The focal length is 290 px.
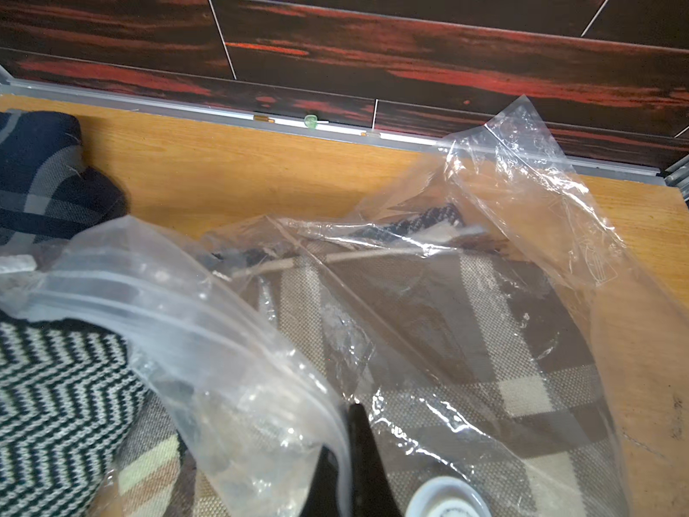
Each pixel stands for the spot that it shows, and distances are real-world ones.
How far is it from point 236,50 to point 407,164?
28.8cm

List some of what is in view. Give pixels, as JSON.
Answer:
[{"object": "white cap", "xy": [444, 496]}, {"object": "brown checked scarf", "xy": [480, 359]}]

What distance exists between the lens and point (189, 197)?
0.396m

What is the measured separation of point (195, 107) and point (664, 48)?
0.636m

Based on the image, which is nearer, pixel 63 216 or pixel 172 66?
pixel 63 216

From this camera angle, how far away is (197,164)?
0.421 meters

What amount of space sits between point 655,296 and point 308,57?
1.754 feet

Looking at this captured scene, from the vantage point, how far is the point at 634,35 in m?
0.330

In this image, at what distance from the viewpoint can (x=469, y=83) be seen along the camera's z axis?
1.315 feet

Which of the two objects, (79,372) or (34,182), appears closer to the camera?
(79,372)

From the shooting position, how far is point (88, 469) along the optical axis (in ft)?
0.594

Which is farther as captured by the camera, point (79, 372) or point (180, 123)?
point (180, 123)

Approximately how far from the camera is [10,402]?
136mm

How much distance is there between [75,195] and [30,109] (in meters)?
0.256

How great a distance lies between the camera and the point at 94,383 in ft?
0.533

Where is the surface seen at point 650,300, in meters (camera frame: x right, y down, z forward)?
(0.380, 0.048, 0.370)

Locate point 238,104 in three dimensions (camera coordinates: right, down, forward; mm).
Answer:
(-179, -243, 485)

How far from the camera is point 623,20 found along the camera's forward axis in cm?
31.9
